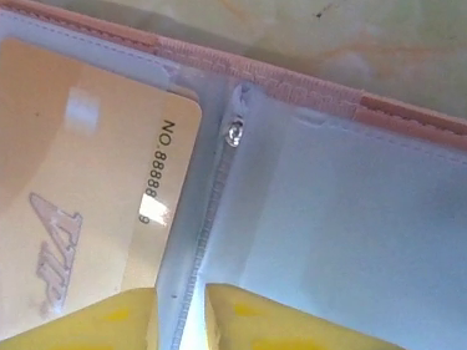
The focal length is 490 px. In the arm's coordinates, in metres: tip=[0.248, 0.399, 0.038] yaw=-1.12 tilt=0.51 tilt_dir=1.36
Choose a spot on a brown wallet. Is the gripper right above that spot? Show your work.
Brown wallet: at (394, 219)
Where the gripper would land: (214, 266)
Offset right in the image ≈ 0.037 m
Offset up in the image ≈ 0.014 m
Image right, in the arm's axes = (cos(yaw), sin(yaw)) = (cos(-1.12), sin(-1.12)) = (0.436, -0.900)
Image up, in the arm's axes = (-sin(yaw), cos(yaw)) = (0.900, 0.436)
Move = offset right * image right + offset up * image up = 0.037 * (0.436, -0.900) + 0.014 * (0.900, 0.436) = (0.029, -0.027) m
Goal = tip + move = (0.248, 0.399) + (0.029, -0.027) = (0.277, 0.372) m
Distance to move = sqrt(0.029^2 + (-0.027)^2) = 0.040 m
Lined up (within 0.02 m)? 0.040 >= 0.02, so no
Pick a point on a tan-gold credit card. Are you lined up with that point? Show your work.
Tan-gold credit card: at (89, 145)
Where the gripper would land: (214, 266)
Offset right in the image ≈ -0.032 m
Offset up in the image ≈ 0.026 m
Image right, in the arm's axes = (cos(yaw), sin(yaw)) = (cos(-1.12), sin(-1.12)) = (0.436, -0.900)
Image up, in the arm's axes = (-sin(yaw), cos(yaw)) = (0.900, 0.436)
Move = offset right * image right + offset up * image up = -0.032 * (0.436, -0.900) + 0.026 * (0.900, 0.436) = (0.009, 0.040) m
Goal = tip + move = (0.248, 0.399) + (0.009, 0.040) = (0.257, 0.439) m
Distance to move = sqrt(0.009^2 + 0.040^2) = 0.041 m
Lined up (within 0.02 m)? 0.041 >= 0.02, so no
